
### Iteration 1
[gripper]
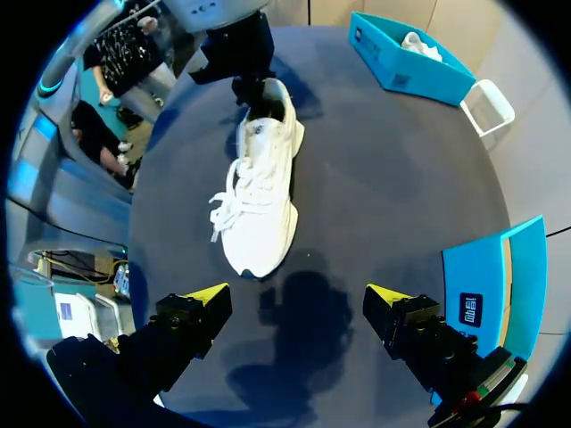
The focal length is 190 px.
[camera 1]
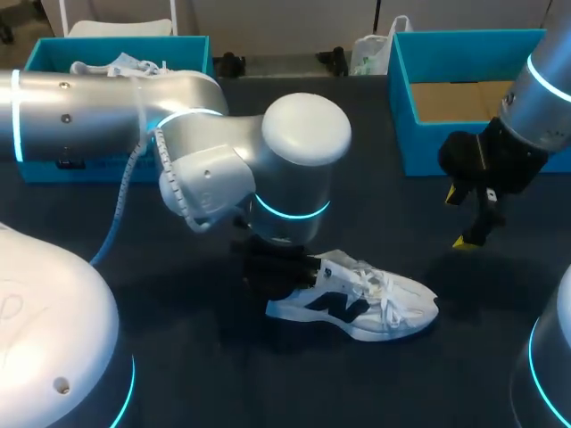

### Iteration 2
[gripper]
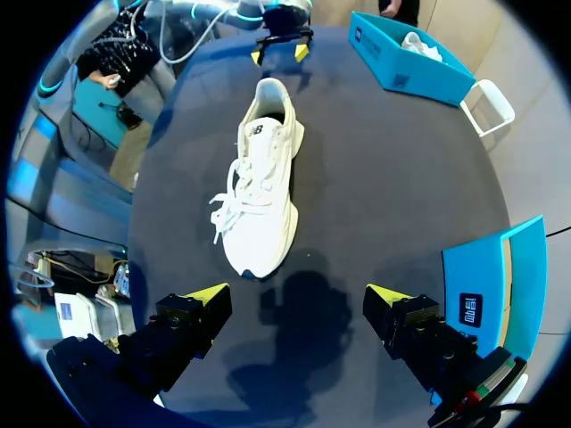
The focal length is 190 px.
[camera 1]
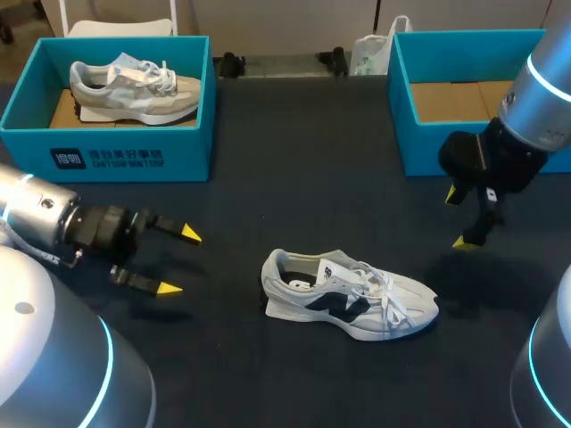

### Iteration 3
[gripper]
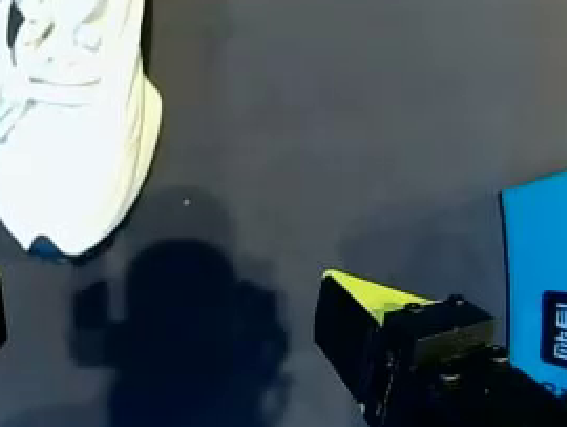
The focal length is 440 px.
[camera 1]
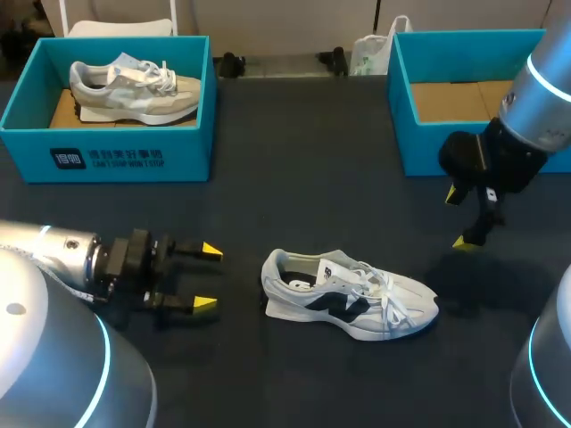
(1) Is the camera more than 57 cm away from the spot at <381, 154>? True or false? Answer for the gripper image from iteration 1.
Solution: False.
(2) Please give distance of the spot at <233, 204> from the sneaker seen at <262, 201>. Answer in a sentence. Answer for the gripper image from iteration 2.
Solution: Between the spot at <233, 204> and the sneaker seen at <262, 201>, the distance is 3.9 cm.
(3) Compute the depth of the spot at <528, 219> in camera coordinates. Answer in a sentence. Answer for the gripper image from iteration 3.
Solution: The depth of the spot at <528, 219> is 33.4 cm.
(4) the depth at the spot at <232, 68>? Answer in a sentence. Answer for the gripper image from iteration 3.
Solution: The camera is separated from the spot at <232, 68> by 28.6 cm.
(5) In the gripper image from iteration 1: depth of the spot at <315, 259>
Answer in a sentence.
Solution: The spot at <315, 259> lies at roughly 27.6 cm from the camera.
